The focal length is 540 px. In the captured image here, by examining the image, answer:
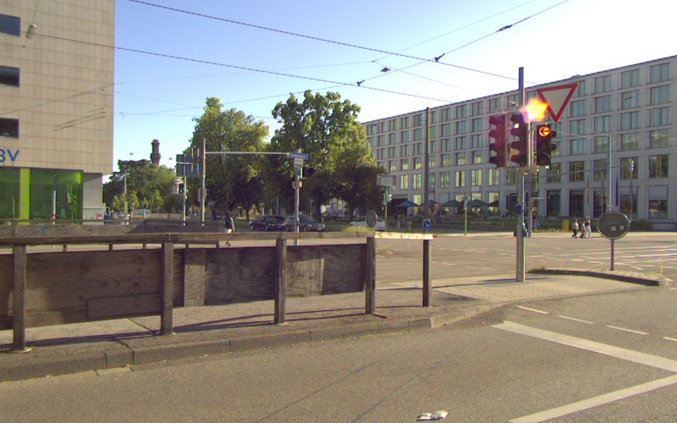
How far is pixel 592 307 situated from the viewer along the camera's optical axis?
893 centimetres

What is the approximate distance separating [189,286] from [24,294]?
1642 mm

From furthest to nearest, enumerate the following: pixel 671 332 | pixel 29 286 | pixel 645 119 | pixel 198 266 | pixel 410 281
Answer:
1. pixel 645 119
2. pixel 410 281
3. pixel 671 332
4. pixel 198 266
5. pixel 29 286

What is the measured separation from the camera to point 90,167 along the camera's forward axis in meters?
36.6

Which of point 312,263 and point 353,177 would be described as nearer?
point 312,263

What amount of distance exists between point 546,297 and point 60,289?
7624 millimetres

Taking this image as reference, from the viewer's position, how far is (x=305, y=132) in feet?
215

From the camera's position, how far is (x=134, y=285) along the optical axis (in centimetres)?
545

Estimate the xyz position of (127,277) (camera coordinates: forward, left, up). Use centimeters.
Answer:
(538, 219, -67)

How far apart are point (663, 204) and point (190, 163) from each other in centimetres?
7020

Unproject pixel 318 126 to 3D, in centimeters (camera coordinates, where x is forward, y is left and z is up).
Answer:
(6750, 266, 1028)

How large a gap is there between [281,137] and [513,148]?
55.7 meters

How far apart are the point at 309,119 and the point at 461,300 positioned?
56.9 metres

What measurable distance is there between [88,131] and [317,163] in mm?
30090

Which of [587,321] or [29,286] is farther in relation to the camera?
[587,321]

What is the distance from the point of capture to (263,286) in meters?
6.41

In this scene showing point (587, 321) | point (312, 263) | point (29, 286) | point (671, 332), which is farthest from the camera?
point (587, 321)

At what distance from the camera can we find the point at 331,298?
8348 millimetres

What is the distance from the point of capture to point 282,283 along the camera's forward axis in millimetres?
6525

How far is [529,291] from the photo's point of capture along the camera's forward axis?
9.95 m

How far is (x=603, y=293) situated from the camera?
10.2 m

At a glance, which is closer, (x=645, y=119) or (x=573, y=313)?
(x=573, y=313)

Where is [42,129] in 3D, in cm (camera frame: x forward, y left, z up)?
(3464, 2022, 541)
